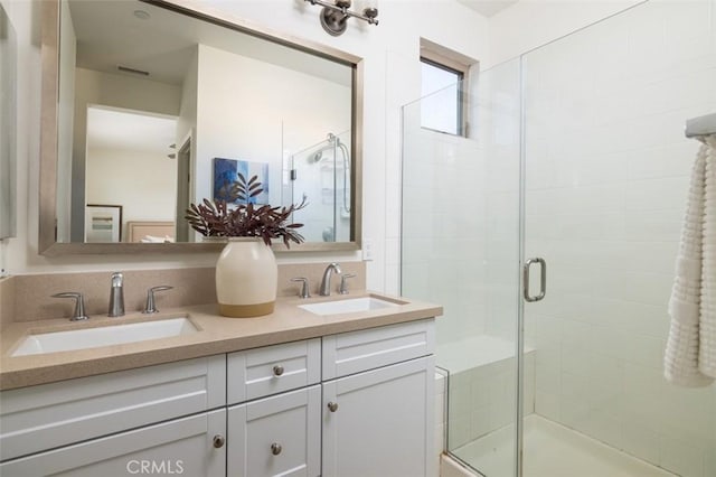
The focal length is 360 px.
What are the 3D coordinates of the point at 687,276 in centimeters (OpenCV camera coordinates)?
(66, 8, 72)

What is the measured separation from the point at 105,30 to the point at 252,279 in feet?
3.50

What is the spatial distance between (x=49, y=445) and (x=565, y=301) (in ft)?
7.65

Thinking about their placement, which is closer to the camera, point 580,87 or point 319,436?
point 319,436

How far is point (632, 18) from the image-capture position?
1.85m

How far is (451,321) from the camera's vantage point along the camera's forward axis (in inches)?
92.0

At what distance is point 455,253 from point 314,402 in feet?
4.79

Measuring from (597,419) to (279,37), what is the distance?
101 inches

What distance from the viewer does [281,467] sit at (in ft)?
3.72

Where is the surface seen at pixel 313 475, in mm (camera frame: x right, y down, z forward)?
(-148, 790, 1195)

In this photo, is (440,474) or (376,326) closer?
(376,326)

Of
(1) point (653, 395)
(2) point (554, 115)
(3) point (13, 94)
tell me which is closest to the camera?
(3) point (13, 94)

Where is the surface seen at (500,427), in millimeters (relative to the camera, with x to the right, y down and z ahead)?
(746, 987, 1873)

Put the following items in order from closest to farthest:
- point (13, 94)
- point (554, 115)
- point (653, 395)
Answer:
point (13, 94)
point (653, 395)
point (554, 115)

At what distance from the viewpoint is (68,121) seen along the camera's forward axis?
1256 mm

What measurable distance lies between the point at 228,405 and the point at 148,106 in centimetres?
114

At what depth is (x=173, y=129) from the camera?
1443mm

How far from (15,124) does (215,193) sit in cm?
64

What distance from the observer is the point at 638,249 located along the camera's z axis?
183cm

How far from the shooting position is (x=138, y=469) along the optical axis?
93 cm

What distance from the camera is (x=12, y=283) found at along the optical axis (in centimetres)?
114

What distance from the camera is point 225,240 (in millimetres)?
1472

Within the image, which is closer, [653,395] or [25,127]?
[25,127]
